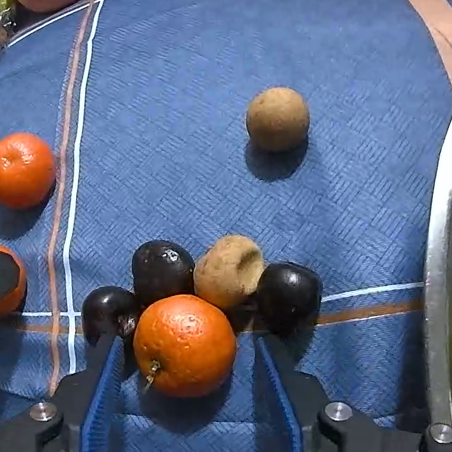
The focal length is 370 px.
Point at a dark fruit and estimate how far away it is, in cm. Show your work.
Location: (162, 269)
Edge pixels: (133, 278), (194, 260)
Span in pixels = √((194 - 133)² + (278 - 260)²) = 64 px
Real span ≈ 2.4 cm
Distance = focal length · real span / span in pixels = 370 · 2.4 / 64 = 13.9 cm
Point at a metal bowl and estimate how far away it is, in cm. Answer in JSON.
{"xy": [440, 222], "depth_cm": 9.0}
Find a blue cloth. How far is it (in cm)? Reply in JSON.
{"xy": [336, 37], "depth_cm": 14.4}
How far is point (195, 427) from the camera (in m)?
0.129
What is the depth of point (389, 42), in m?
0.133
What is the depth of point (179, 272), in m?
0.131
